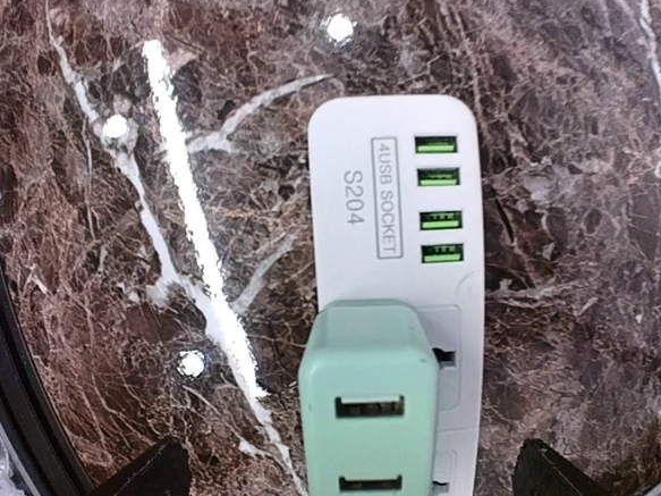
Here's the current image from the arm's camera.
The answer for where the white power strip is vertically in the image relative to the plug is up.
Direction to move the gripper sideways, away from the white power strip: left.
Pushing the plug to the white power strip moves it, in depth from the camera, farther
